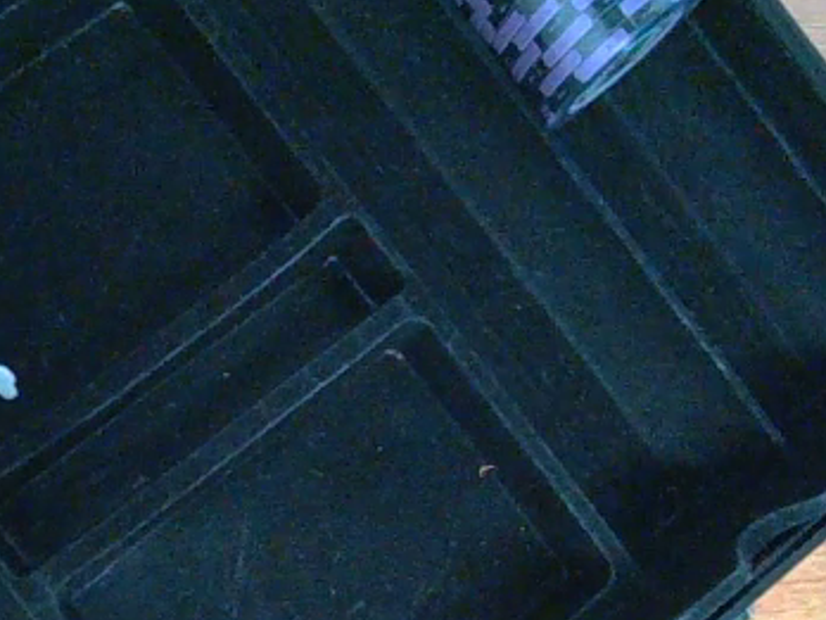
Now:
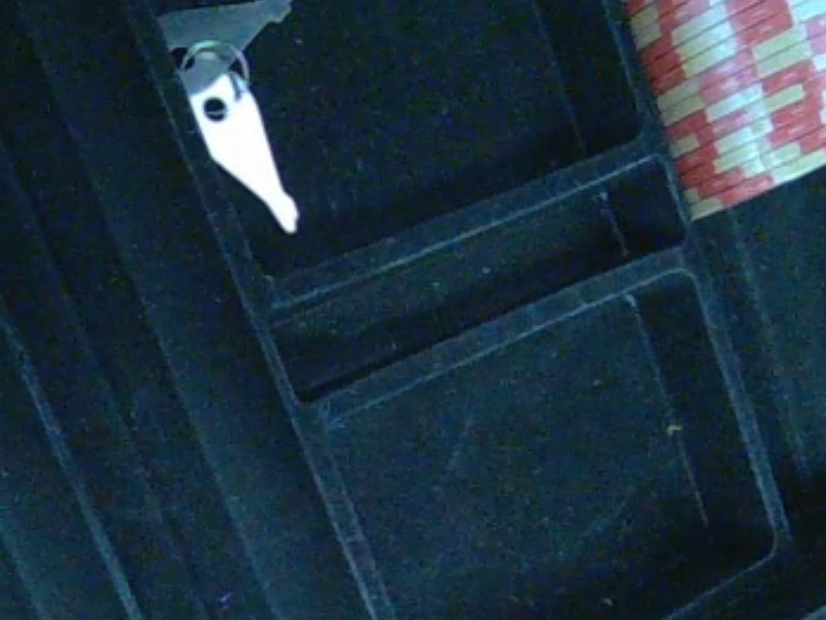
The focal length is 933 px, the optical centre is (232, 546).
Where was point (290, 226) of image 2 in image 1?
[11, 393]
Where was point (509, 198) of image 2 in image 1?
[210, 303]
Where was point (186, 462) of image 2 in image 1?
out of view
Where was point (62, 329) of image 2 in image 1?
out of view
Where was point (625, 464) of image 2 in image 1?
[437, 520]
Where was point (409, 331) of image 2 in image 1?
[156, 458]
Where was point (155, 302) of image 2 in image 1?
out of view
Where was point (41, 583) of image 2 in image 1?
out of view
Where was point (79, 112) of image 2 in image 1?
out of view
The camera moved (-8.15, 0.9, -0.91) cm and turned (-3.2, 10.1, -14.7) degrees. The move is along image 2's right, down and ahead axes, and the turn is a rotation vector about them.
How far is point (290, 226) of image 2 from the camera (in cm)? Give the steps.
Match in image 1: (11, 393)
Lens distortion: small
Without the rotation = (11, 393) rotated by (3.2, -10.1, 14.7) degrees = (-117, 252)
Disparity in x = -117 − 290 = -407 px
Pixels from centre = -117 − 232 = -349 px
Depth = (focal length × move right − pixels from centre × move ahead) / disparity = (933 × (-8.15) − (-349) × (-0.91)) / (-407) = (-7603.95 − 317.59) / (-407) = -7921.54 / (-407) = 19.5 cm
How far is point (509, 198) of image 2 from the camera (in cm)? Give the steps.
Match in image 1: (210, 303)
Lens distortion: small
Without the rotation = (210, 303) rotated by (3.2, -10.1, 14.7) degrees = (115, 224)
Disparity in x = 115 − 509 = -394 px
Pixels from centre = 115 − 232 = -117 px
Depth = (focal length × move right − pixels from centre × move ahead) / disparity = (933 × (-8.15) − (-117) × (-0.91)) / (-394) = (-7603.95 − 106.47) / (-394) = -7710.42 / (-394) = 19.6 cm
